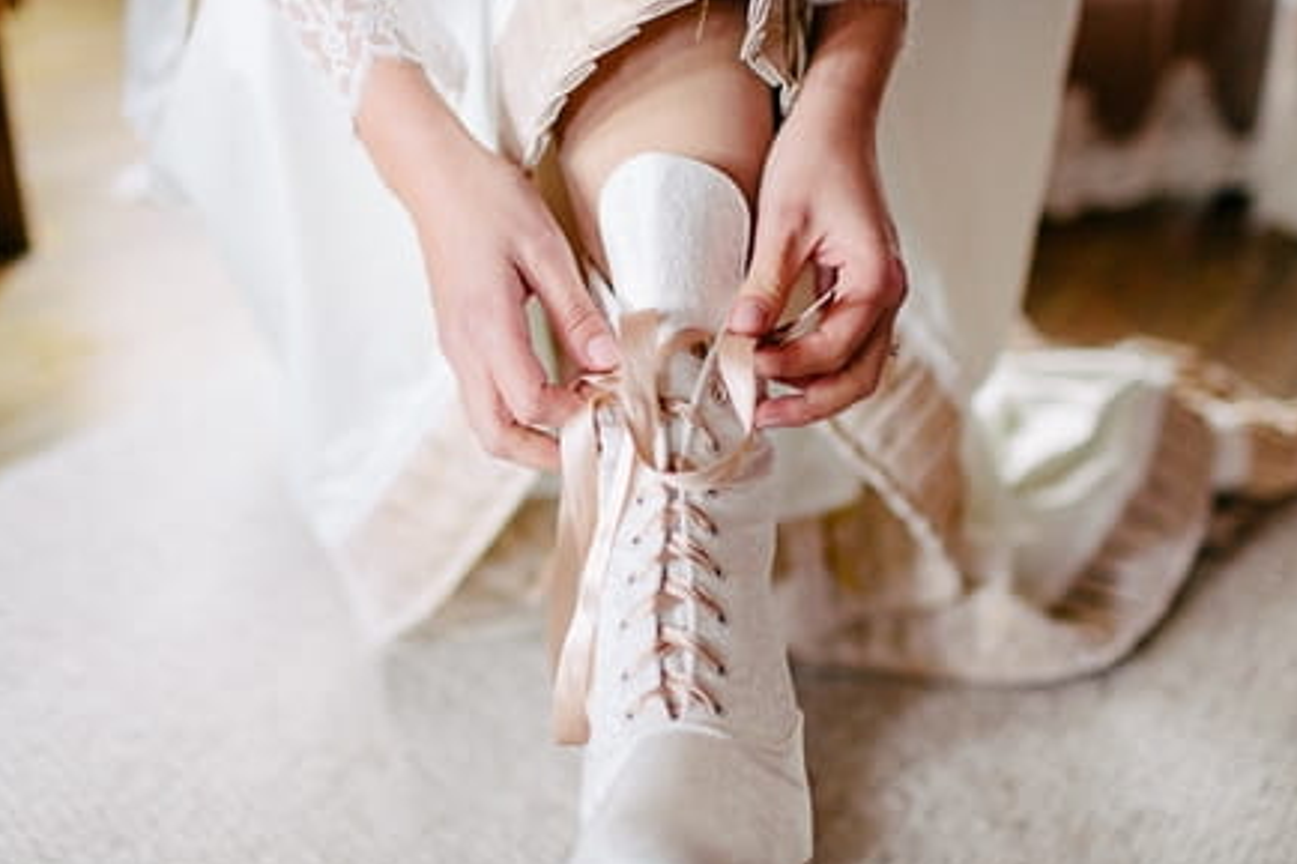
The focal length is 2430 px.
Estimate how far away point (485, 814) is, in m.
1.079
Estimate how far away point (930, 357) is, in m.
1.120
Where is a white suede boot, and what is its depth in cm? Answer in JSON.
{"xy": [676, 575], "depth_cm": 90.6}
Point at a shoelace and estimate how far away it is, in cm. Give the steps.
Pixel: (679, 512)
Opposite edges: (584, 739), (676, 333)
Size in the image = sqrt((676 - 584)^2 + (739 - 333)^2) = 416 px
Actual size ≈ 15.6 cm
Distance from the camera = focal length * actual size / size in the image = 2430 * 15.6 / 416 = 91.1 cm
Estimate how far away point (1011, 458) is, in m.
1.274
